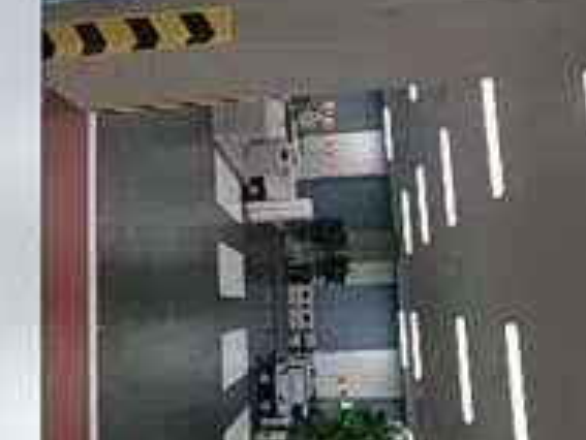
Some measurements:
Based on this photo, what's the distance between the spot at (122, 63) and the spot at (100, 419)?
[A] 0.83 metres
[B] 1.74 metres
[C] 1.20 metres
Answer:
B
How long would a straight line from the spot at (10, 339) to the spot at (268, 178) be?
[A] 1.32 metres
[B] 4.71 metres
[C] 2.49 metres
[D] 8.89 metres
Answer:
D
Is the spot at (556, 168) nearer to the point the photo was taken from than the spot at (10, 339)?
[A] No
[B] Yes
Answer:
A
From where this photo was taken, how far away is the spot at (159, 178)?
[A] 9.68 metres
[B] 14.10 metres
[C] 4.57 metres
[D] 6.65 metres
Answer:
C
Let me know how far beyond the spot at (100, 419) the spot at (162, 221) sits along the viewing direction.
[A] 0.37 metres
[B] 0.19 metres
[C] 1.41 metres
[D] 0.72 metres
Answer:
C
